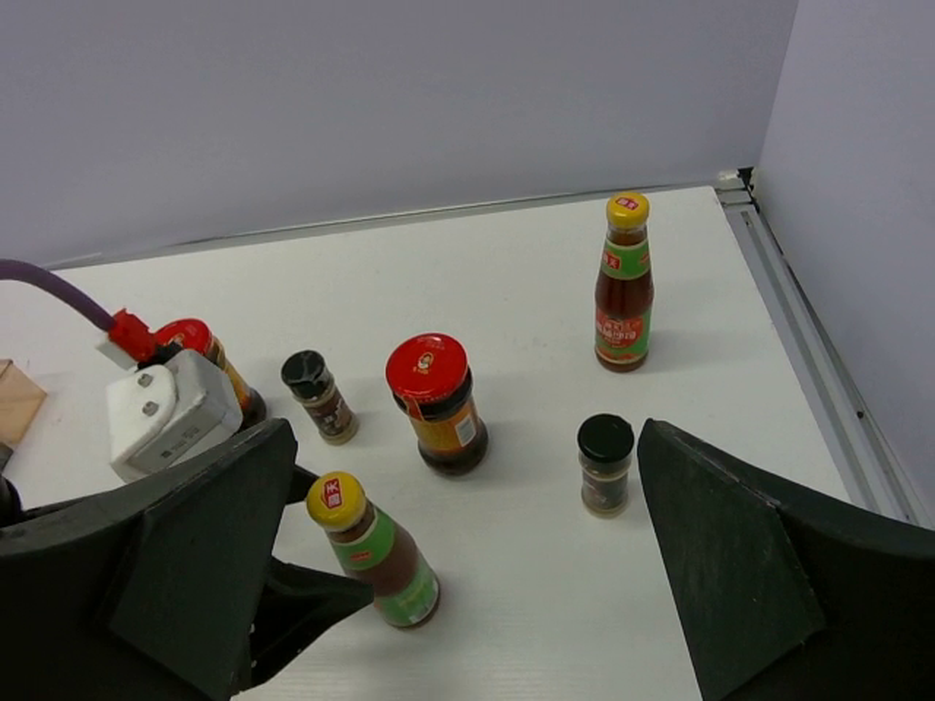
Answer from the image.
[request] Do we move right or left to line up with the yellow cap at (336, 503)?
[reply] left
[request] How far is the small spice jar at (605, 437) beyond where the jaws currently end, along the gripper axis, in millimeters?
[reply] 144 millimeters
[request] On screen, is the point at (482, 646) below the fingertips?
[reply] yep
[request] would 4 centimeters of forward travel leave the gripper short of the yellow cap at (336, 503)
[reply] yep
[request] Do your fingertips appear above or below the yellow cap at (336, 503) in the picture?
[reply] above
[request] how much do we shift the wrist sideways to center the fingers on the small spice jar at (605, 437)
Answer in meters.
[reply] 0.103 meters right
